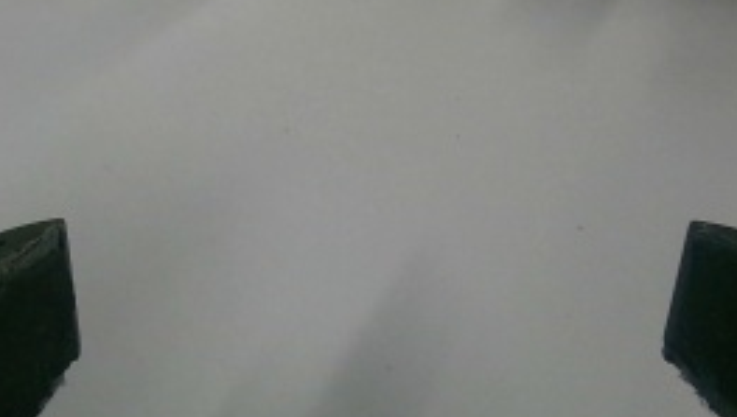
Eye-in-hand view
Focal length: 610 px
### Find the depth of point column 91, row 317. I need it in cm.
About 15.0 cm.

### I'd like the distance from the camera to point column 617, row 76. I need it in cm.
About 27.9 cm.

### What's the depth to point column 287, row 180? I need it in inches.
About 7.7 in.

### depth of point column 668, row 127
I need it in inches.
About 10.5 in.

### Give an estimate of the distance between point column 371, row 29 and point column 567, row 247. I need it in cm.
About 11.8 cm.

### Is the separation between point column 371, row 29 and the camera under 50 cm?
Yes.

